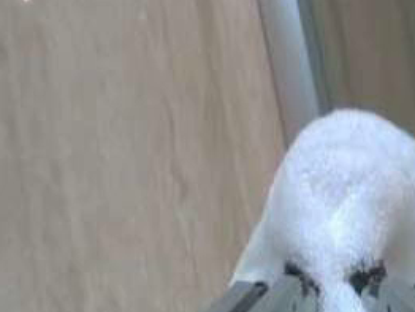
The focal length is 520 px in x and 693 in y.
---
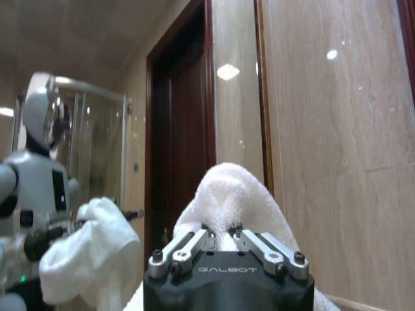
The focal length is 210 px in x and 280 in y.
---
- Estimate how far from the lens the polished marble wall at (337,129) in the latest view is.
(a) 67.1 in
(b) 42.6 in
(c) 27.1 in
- (c) 27.1 in
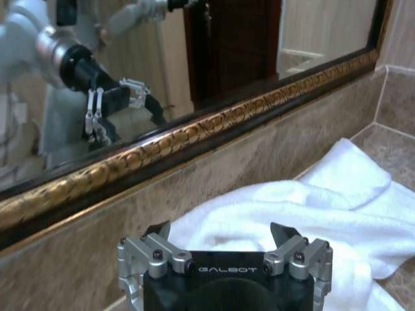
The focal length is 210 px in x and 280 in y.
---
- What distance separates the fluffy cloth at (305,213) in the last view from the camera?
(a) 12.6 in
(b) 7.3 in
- (a) 12.6 in
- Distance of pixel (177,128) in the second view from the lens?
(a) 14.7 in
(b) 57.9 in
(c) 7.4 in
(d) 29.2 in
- (b) 57.9 in
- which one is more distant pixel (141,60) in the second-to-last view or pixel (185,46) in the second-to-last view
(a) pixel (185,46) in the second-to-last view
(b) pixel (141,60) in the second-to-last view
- (b) pixel (141,60) in the second-to-last view
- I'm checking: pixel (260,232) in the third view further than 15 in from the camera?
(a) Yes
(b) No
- (b) No
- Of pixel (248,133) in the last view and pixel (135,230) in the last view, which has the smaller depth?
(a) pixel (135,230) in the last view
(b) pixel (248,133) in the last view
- (a) pixel (135,230) in the last view
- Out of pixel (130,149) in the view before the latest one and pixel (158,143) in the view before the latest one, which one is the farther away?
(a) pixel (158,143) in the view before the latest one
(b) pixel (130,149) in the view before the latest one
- (b) pixel (130,149) in the view before the latest one
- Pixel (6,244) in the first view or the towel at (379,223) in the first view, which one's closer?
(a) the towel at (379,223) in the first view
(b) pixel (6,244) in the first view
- (a) the towel at (379,223) in the first view
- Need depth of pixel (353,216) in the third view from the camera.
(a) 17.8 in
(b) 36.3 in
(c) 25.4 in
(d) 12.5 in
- (d) 12.5 in
